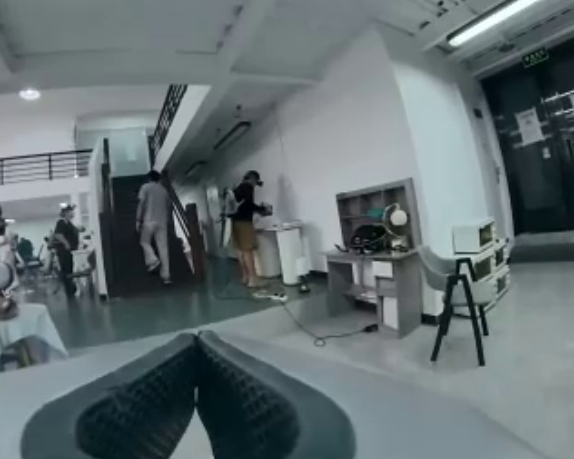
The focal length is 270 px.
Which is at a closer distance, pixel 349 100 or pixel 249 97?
pixel 349 100

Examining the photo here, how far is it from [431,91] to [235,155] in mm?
3939

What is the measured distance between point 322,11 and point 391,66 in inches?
34.25

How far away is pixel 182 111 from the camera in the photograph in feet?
12.689

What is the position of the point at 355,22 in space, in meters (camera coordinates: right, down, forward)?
(0.861, -2.141, 2.591)

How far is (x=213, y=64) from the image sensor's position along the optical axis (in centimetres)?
255.7

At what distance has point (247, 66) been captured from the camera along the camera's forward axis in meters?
2.825

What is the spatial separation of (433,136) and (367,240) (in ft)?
4.243

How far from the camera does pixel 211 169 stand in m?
6.532

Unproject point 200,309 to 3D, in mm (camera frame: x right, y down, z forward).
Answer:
(-975, 966, 3123)

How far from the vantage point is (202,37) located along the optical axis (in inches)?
87.85

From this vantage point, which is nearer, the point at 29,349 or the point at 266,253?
the point at 29,349

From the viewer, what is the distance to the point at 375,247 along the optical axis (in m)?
2.805

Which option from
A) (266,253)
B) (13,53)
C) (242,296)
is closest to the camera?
(13,53)

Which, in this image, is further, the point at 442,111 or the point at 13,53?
the point at 442,111

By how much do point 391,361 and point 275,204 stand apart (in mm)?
3160

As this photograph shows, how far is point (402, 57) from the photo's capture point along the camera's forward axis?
9.047 feet

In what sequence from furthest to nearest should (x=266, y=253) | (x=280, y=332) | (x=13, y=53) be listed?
(x=266, y=253), (x=280, y=332), (x=13, y=53)

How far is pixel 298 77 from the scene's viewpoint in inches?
127.24

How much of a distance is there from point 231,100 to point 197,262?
2.746 m

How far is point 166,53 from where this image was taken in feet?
7.462

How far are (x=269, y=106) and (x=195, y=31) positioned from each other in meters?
2.382

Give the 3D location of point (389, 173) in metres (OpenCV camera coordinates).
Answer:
(1.075, -0.558, 2.915)
